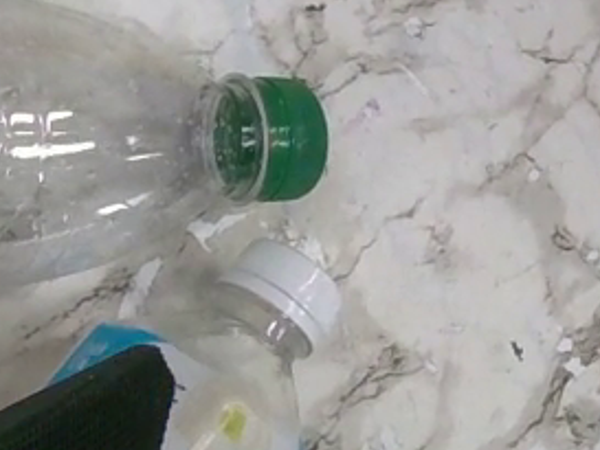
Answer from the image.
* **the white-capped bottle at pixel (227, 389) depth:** 8.5 in
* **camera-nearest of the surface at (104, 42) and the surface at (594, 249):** the surface at (104, 42)
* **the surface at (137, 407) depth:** 5.6 in
